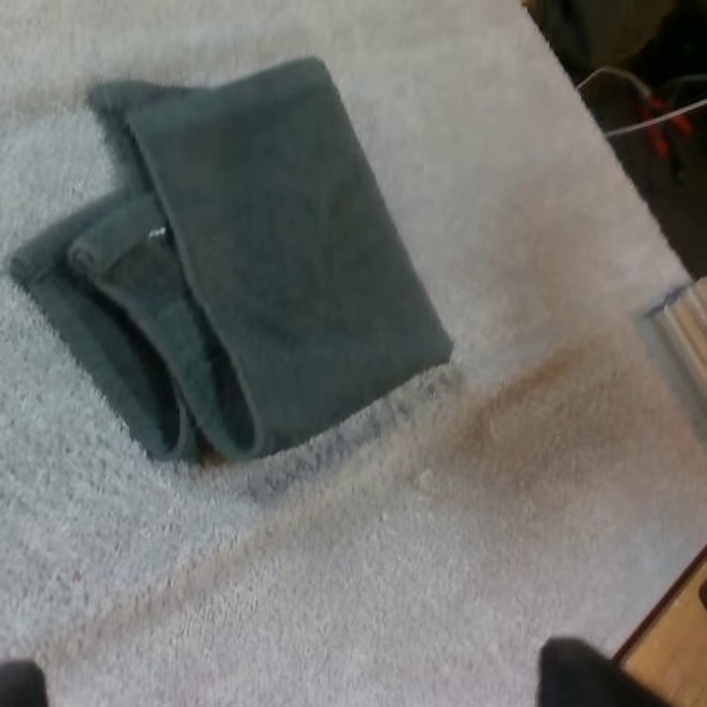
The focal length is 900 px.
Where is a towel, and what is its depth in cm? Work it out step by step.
Pixel: (237, 298)
Endpoints: (130, 83), (293, 445)
Size in pixels = √((293 − 130)² + (445 − 83)²) = 397 px
Real size ≈ 16.1 cm
Depth = focal length × real size / size in pixels = 900 × 16.1 / 397 = 36.5 cm
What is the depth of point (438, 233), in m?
0.445
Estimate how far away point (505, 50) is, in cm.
53.8
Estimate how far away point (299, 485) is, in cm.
34.7
